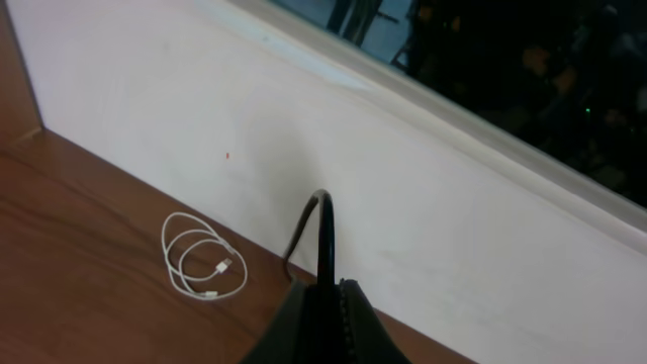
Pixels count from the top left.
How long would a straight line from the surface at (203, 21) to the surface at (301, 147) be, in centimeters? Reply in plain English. Straight-line distance, the surface at (203, 21) to the surface at (301, 147): 19 cm.
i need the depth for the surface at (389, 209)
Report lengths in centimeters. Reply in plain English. The range from the camera to the surface at (389, 209) is 45 cm.
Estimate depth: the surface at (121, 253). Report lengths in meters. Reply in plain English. In camera coordinates, the surface at (121, 253) has a depth of 0.51 m.
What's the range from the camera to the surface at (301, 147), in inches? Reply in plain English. The surface at (301, 147) lies at roughly 17 in from the camera.
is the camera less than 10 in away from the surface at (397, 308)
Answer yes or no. no
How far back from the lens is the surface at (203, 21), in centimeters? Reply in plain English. The surface at (203, 21) appears at a camera distance of 38 cm.
